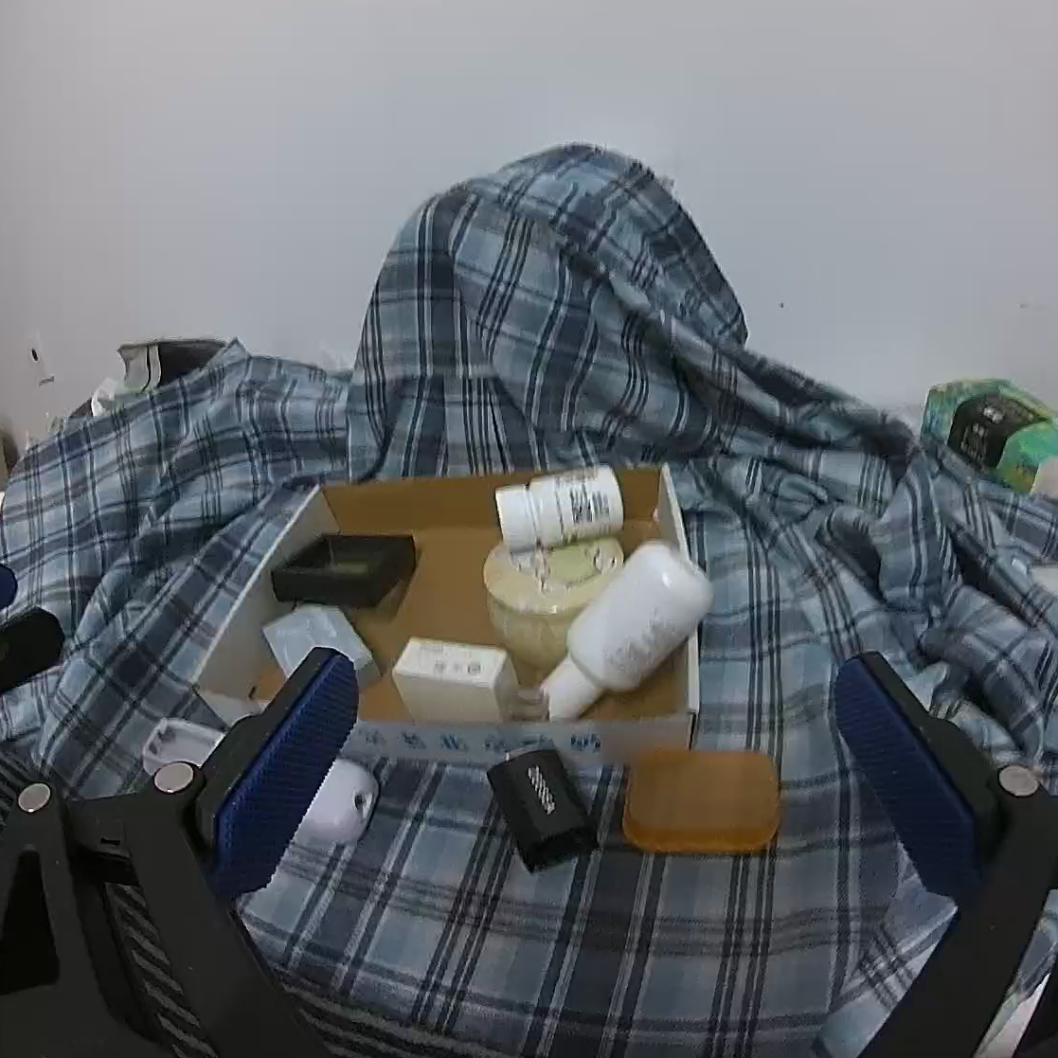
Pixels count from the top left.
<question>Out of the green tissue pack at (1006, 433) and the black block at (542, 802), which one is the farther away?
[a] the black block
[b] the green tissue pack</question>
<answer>b</answer>
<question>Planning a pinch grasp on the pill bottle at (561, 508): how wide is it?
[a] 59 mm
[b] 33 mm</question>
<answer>b</answer>
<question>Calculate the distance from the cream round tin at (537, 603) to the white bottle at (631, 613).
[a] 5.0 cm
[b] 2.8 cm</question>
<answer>a</answer>
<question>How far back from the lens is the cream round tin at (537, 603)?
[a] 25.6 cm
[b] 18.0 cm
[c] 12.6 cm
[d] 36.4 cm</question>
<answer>a</answer>
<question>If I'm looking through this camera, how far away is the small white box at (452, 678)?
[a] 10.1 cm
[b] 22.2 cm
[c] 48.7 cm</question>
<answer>b</answer>
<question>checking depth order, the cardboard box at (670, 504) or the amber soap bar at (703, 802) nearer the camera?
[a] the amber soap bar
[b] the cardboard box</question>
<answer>a</answer>
